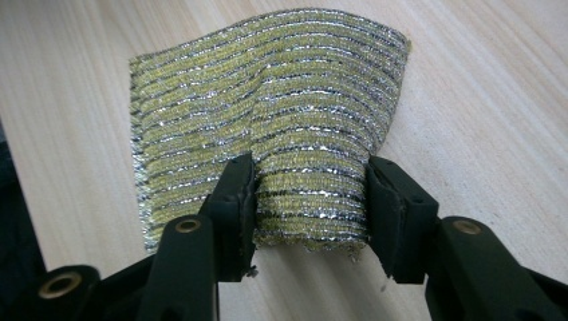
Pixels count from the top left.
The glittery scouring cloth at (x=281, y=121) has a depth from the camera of 90 mm.
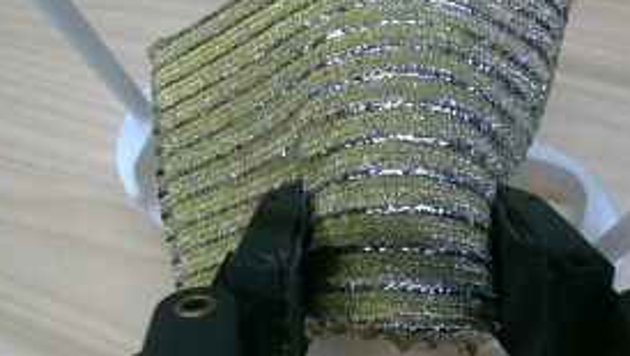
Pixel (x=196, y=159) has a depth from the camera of 124 mm.
